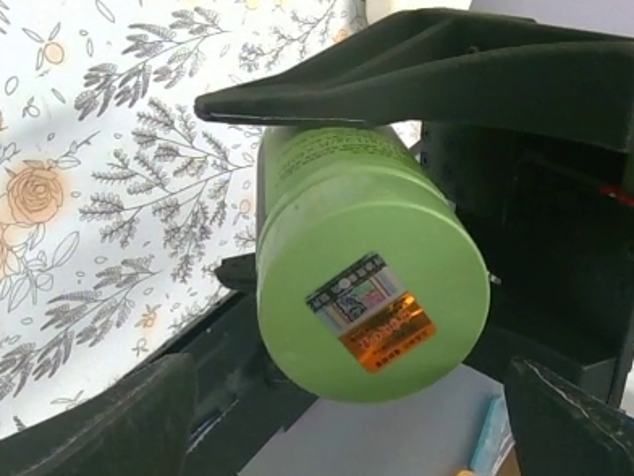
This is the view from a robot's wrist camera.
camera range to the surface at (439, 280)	13.1cm
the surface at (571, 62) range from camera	13.8cm
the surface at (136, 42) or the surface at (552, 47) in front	The surface at (552, 47)
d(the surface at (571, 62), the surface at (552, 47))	0.6cm
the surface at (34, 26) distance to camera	29.4cm
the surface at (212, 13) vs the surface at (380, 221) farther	The surface at (212, 13)
